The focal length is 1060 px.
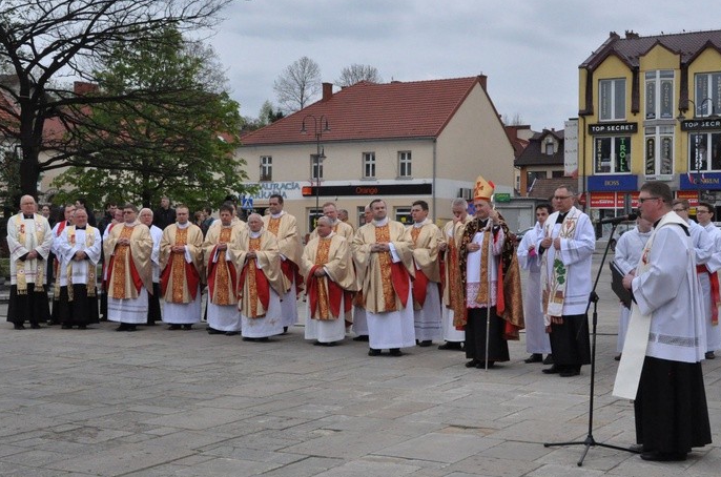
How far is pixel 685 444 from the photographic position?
22.7 feet

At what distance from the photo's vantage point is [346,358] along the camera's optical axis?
41.4 feet

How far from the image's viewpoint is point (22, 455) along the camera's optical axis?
726 centimetres

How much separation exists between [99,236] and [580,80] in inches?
1721

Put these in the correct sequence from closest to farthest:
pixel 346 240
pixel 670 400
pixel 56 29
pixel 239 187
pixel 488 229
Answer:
pixel 670 400 → pixel 488 229 → pixel 346 240 → pixel 56 29 → pixel 239 187

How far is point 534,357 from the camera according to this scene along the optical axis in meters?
12.2

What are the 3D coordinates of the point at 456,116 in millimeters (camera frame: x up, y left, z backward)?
(6478, -5088, -55901)

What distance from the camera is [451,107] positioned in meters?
55.3

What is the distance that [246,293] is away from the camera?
1468cm

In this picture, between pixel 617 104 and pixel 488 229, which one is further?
pixel 617 104

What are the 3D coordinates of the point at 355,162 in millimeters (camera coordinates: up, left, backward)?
(4094, 254, -56779)

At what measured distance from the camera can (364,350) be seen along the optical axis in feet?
44.4

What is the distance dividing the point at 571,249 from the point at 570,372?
1286 millimetres

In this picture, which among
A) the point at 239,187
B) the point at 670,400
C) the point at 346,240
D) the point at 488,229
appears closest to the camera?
the point at 670,400

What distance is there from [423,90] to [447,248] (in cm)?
4451

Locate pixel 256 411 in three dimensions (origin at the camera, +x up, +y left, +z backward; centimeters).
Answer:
(-147, 88, -897)

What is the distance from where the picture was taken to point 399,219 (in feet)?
179

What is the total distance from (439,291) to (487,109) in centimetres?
4632

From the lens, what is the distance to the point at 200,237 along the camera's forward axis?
16431 millimetres

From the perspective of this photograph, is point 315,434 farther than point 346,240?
No

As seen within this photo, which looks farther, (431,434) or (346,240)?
(346,240)

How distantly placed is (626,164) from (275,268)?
43.4 metres

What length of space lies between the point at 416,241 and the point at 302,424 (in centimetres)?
583
